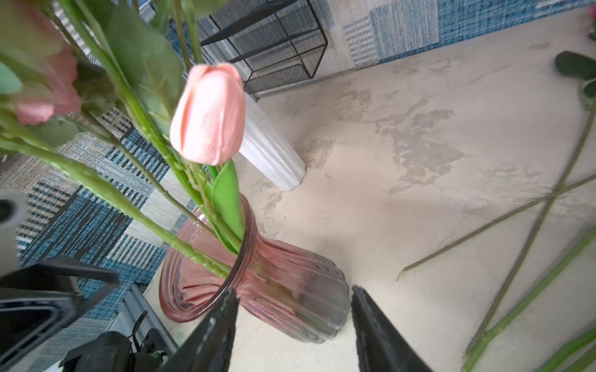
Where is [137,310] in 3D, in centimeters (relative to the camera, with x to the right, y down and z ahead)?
(-41.2, 31.2, 54.6)

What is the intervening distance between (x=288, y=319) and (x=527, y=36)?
54.9 centimetres

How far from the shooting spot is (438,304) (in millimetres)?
238

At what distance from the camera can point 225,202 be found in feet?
0.43

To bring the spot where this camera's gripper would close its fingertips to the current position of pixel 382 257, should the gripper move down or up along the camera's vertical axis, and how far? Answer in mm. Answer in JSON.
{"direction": "down", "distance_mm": 47}

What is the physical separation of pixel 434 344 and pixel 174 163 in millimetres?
297

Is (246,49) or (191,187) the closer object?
(191,187)

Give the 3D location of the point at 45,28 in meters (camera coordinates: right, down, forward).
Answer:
(-0.123, -0.072, 0.103)

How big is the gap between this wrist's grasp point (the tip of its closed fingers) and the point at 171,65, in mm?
119

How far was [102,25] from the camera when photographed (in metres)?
0.09

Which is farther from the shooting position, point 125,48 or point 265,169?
point 265,169

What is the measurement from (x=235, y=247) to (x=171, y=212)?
0.64 m

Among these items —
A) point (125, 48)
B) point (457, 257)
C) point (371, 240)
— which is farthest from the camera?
point (371, 240)

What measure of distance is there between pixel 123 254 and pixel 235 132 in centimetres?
71.7

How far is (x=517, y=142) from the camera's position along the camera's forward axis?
0.911ft

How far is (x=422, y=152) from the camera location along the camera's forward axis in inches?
13.47

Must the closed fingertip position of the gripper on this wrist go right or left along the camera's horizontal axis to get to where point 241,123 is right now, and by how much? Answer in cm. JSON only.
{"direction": "left", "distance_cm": 2.4}

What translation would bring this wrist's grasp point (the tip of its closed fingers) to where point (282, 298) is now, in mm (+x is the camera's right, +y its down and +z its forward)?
(-10, 47, 95)

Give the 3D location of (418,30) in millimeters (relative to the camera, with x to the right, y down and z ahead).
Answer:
(275, -318, 464)

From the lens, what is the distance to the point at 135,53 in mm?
95

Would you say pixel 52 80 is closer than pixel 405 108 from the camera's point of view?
Yes

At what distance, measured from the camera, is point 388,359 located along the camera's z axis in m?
0.06

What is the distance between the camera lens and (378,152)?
0.39 meters

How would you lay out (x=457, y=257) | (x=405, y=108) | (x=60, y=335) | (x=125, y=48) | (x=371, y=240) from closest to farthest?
1. (x=125, y=48)
2. (x=457, y=257)
3. (x=371, y=240)
4. (x=405, y=108)
5. (x=60, y=335)

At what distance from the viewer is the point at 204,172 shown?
122 millimetres

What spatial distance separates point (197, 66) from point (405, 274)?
0.992 feet

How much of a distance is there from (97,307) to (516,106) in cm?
98.7
